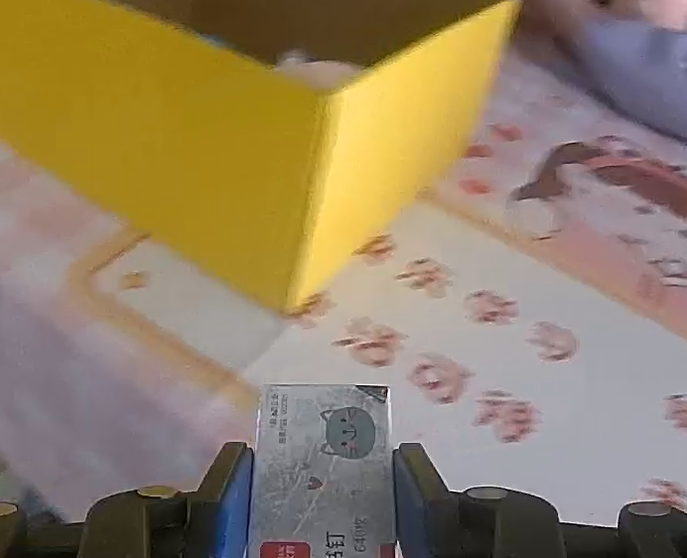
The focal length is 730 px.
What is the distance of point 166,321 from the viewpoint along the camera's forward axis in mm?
327

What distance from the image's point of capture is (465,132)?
1.524 ft

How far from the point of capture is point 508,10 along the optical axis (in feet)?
1.354

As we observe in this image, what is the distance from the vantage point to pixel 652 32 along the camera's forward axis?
59.6 cm

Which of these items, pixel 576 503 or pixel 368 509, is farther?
pixel 576 503

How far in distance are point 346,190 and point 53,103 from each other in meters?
0.161

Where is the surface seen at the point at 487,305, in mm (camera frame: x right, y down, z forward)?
(75, 14, 382)

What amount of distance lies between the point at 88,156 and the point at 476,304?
0.213 meters

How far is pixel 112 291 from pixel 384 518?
0.243m

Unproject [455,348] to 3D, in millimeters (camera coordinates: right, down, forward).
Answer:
(54, 33, 353)

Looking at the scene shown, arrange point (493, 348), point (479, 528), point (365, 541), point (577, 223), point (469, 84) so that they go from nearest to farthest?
point (479, 528) → point (365, 541) → point (493, 348) → point (469, 84) → point (577, 223)

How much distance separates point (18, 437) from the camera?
39.8cm

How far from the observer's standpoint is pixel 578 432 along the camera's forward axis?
328 mm

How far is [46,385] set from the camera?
13.28 inches

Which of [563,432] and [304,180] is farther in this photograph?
[563,432]

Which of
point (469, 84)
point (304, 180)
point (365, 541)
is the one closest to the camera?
point (365, 541)

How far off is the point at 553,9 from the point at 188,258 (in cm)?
43.9

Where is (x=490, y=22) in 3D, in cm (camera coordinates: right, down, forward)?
(8.3, -14.3, 39.2)

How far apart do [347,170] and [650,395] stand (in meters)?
0.193

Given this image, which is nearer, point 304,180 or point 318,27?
point 304,180

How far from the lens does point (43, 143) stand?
374 millimetres

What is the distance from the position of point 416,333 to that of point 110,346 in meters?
0.143

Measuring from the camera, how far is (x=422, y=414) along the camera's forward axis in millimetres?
319
